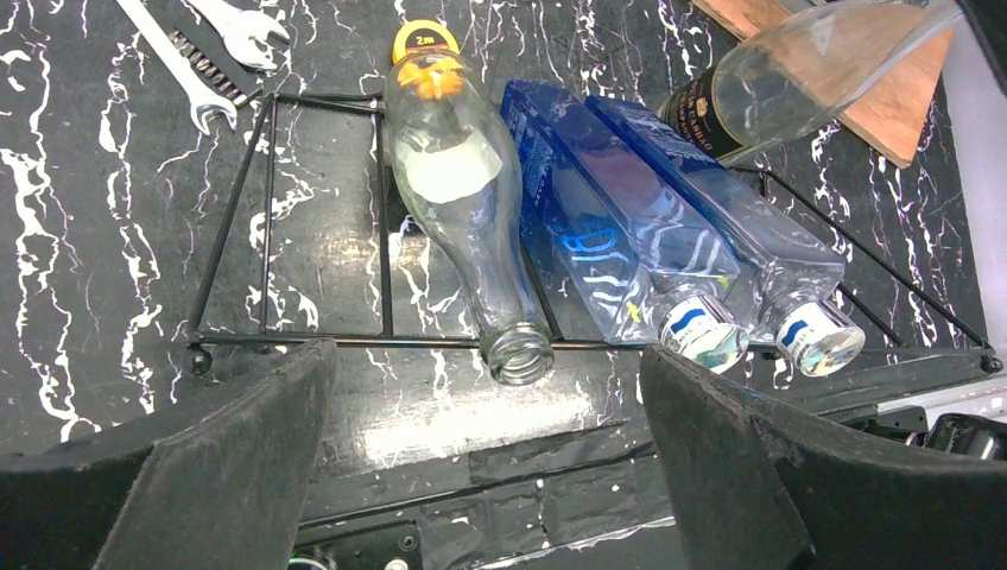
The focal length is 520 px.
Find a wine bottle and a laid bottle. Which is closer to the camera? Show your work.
Wine bottle: at (785, 82), depth ≈ 35.2 cm
Laid bottle: at (645, 255), depth ≈ 24.5 cm
Depths: 24.5 < 35.2
Answer: laid bottle
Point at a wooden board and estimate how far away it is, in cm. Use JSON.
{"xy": [886, 118], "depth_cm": 62.1}
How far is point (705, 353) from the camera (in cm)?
22.6
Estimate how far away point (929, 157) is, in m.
0.656
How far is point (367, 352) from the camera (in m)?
0.424
